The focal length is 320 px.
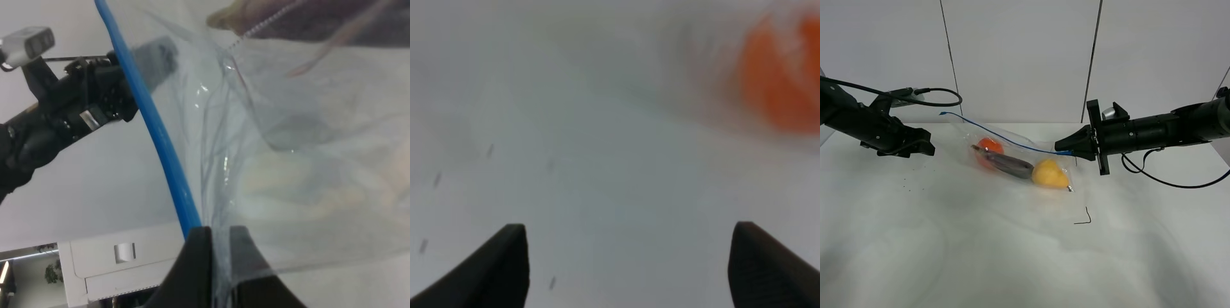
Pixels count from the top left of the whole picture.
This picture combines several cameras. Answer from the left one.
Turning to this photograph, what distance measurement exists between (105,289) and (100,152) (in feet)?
0.501

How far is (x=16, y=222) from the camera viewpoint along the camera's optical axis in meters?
0.317

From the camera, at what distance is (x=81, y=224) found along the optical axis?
0.328 m

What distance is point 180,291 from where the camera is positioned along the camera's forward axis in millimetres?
75

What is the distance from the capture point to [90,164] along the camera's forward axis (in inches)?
12.89

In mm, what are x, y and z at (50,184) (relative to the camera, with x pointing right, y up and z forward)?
(-154, -41, 322)

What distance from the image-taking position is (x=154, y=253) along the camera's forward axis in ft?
1.165

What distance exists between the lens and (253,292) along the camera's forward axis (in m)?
0.073

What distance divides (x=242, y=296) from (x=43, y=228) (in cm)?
30.3

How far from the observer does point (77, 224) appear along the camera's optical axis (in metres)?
0.327

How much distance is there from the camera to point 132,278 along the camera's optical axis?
359 millimetres

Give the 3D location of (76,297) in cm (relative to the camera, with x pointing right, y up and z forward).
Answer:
(-14.0, -16.8, 35.2)

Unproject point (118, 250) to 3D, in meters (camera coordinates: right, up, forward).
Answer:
(-0.094, -0.115, 0.348)

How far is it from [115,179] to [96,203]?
3.1 cm

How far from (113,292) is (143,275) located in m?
0.036

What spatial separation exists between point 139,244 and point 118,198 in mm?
58

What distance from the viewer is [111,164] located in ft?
1.084
